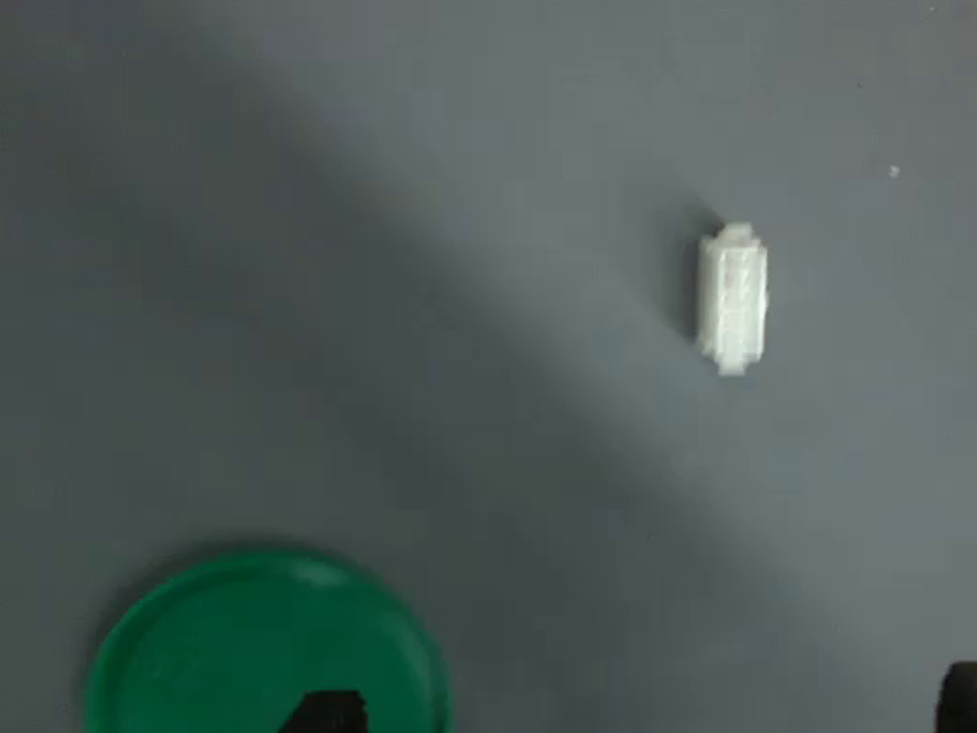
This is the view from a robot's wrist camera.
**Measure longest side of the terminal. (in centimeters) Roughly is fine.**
about 3 cm

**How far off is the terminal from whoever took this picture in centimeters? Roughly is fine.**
about 24 cm

